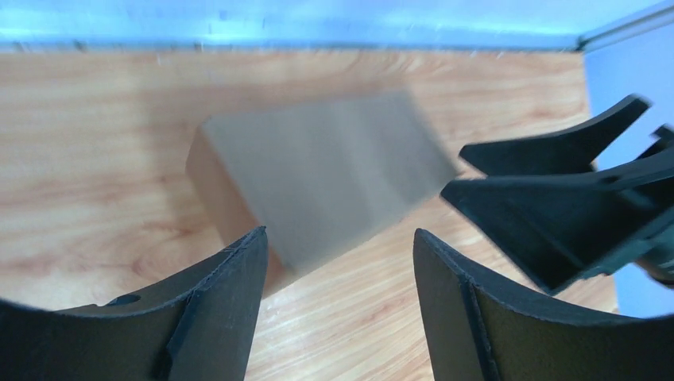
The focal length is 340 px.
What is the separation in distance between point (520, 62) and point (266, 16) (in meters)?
0.367

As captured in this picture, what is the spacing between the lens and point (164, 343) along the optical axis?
6.2 cm

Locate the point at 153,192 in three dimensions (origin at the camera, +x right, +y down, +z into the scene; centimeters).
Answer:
(-13.8, -0.1, 24.8)

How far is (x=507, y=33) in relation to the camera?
45.6 cm

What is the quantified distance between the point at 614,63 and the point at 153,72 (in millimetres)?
699

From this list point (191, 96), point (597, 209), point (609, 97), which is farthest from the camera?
point (609, 97)

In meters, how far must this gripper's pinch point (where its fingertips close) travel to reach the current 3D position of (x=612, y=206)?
0.131

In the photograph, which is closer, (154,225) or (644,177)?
(644,177)

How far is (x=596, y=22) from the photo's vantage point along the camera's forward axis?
1.740ft

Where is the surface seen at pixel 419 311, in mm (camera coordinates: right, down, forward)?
(82, 126, 368)

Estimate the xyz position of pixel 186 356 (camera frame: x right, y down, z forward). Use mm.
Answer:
(-32, 34, 71)

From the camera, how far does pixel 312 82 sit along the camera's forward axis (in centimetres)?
31.5

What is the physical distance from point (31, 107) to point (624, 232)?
344mm

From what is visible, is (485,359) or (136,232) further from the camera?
(136,232)

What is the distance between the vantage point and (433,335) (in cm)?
11.5

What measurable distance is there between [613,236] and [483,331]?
0.135 metres

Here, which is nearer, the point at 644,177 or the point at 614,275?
the point at 644,177

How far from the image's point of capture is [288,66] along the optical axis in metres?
0.303

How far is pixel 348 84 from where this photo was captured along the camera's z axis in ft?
1.096

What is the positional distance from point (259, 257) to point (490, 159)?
20.3 centimetres

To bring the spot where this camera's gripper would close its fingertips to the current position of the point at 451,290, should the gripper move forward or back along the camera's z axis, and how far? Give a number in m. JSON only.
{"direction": "back", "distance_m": 0.053}

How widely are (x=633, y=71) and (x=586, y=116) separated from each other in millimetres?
107

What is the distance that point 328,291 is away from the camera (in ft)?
1.034

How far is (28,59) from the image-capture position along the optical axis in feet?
0.708

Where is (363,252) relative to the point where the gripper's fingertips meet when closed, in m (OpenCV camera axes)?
(0.021, 0.040, 0.186)

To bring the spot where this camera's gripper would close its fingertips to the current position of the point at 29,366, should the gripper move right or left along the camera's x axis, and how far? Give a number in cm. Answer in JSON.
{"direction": "left", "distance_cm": 3.5}

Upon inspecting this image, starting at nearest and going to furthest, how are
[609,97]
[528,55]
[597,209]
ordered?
1. [597,209]
2. [528,55]
3. [609,97]
